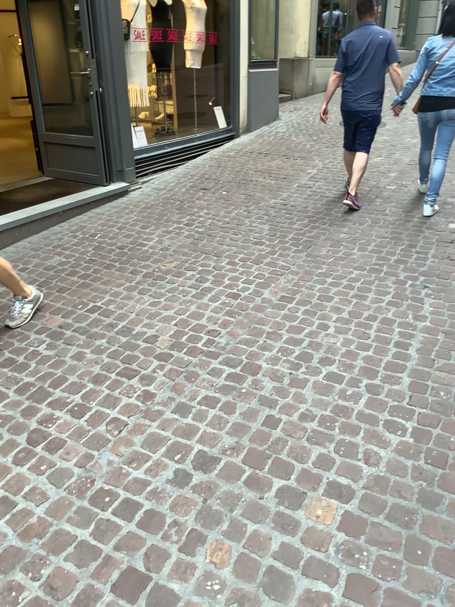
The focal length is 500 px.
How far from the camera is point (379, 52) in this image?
4242 millimetres

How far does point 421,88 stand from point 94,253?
2.95m

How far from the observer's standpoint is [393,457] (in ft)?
6.57

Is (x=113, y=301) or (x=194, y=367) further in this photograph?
(x=113, y=301)

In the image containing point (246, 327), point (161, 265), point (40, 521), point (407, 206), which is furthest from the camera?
point (407, 206)

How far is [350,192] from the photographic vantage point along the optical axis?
468cm

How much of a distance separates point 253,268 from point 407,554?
2.27 meters

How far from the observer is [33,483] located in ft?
6.52

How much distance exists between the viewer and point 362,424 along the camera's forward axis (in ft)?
7.16

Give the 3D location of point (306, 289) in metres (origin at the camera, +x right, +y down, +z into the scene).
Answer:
(0.52, -0.05, 3.30)

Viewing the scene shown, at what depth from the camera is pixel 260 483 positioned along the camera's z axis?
192 centimetres

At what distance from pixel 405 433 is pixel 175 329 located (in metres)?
1.39

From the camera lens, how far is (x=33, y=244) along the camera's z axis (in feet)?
13.4

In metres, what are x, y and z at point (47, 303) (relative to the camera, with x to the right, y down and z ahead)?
(-1.16, 0.04, 3.26)

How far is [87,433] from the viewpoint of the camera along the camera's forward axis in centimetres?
221

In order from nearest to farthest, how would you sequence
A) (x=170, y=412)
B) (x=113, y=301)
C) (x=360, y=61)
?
1. (x=170, y=412)
2. (x=113, y=301)
3. (x=360, y=61)

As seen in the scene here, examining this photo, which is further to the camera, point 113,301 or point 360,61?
point 360,61

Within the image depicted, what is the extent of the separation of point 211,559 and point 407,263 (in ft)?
8.43

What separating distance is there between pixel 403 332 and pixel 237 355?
939 mm

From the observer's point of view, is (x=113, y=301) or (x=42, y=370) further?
(x=113, y=301)

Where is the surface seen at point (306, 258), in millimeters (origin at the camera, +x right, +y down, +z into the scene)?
(588, -285, 3736)

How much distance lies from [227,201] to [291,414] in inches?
121

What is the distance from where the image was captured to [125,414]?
2316 millimetres
